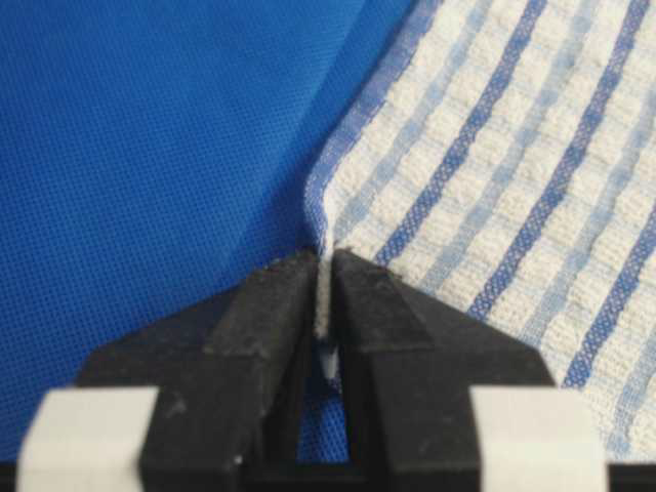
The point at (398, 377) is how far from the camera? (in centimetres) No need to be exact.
About 9 cm
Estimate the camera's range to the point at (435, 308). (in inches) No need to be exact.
About 4 in
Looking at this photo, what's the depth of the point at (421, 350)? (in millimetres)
About 93 mm
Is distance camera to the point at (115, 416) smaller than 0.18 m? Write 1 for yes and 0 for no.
1
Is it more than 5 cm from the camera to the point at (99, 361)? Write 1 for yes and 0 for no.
1
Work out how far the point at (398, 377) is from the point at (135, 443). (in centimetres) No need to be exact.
About 3 cm
